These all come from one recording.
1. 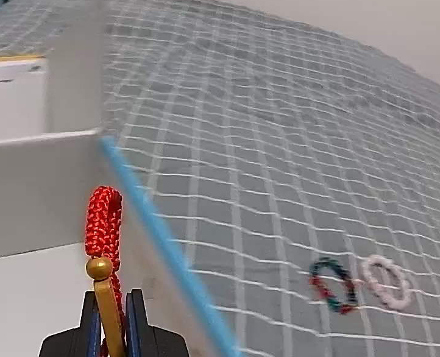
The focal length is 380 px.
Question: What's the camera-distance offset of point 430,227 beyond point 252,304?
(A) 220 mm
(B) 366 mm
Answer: A

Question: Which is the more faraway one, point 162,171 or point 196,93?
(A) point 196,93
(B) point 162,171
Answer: A

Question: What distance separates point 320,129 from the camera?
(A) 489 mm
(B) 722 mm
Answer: B

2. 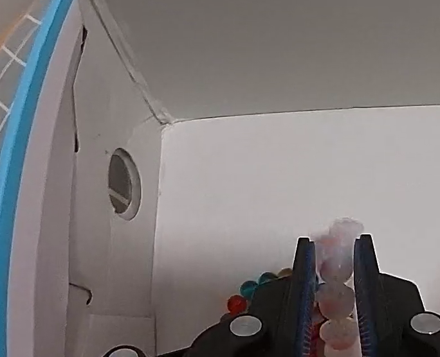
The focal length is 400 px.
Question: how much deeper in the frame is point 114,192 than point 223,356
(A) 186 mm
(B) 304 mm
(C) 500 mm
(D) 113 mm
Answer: D

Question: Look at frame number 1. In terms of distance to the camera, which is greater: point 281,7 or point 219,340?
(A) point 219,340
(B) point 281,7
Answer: B

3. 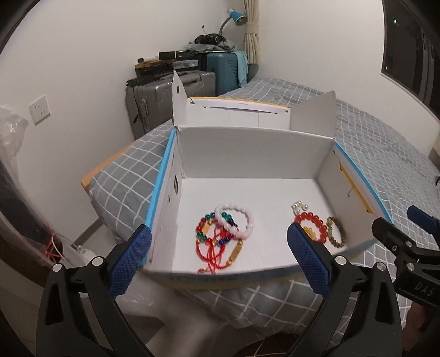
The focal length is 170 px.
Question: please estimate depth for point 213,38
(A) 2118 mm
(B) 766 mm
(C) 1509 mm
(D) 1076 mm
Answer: B

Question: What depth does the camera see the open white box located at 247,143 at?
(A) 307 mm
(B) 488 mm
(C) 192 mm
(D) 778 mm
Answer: A

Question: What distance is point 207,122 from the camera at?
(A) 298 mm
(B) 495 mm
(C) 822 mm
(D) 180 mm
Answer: B

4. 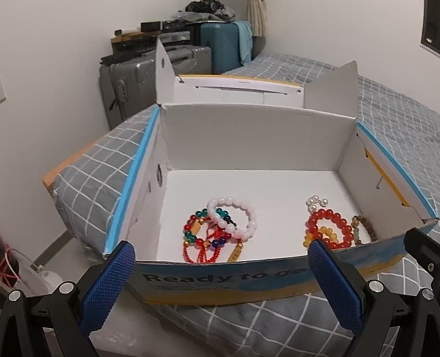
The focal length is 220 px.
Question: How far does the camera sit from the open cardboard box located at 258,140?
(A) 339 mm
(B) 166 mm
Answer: A

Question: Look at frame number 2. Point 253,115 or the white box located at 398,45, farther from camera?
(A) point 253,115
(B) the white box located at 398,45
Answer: A

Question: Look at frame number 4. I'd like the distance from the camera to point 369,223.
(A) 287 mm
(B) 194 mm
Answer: A

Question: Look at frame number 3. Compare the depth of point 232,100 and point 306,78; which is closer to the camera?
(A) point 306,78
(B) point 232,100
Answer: B

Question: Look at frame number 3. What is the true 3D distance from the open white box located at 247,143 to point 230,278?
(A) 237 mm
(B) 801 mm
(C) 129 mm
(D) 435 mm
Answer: A

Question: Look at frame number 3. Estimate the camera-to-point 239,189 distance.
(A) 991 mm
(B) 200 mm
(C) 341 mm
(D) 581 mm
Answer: C

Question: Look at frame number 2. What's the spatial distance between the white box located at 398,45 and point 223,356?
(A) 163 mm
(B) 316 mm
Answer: A

